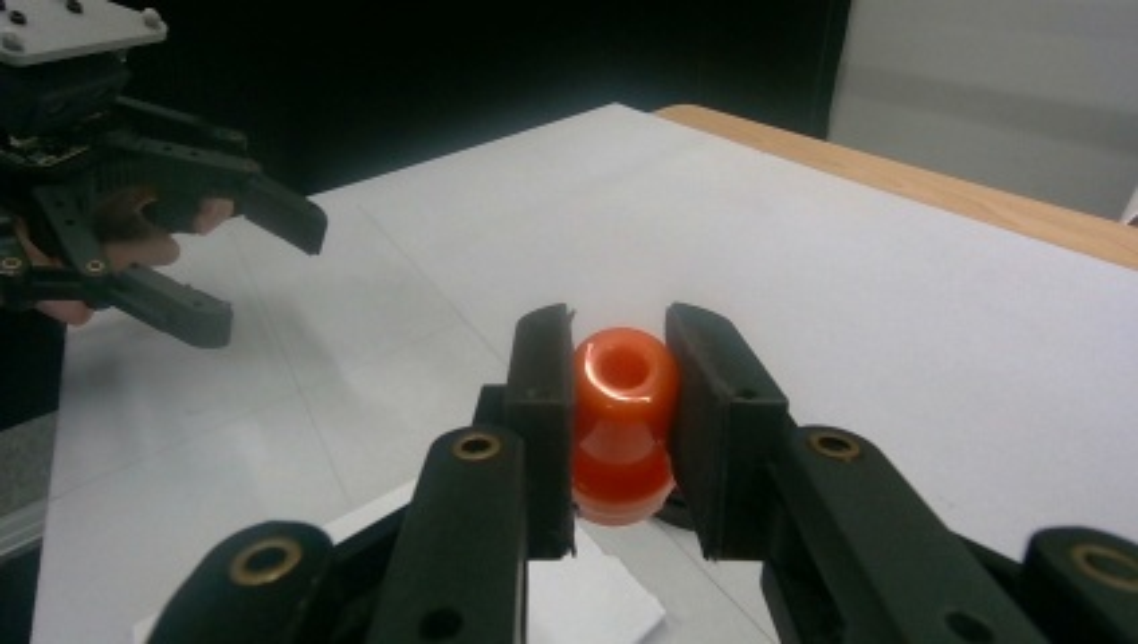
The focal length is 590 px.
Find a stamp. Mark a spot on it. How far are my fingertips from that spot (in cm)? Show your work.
Where the fingertips would meet: at (614, 355), depth: about 11.2 cm
Stamp: at (621, 425), depth: about 9.0 cm
Forward = object depth - fingertip depth = 9.0 - 11.2 = -2.2 cm
Right of the fingertips: about -0.1 cm
Down from the fingertips: about 0.9 cm
Straight-line distance = sqrt(forward^2 + right^2 + down^2) = sqrt((-2.2)^2 + (-0.1)^2 + 0.9^2) = 2.4 cm
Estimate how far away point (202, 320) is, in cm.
23.0
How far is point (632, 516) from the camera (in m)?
0.096
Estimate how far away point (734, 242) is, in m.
0.369
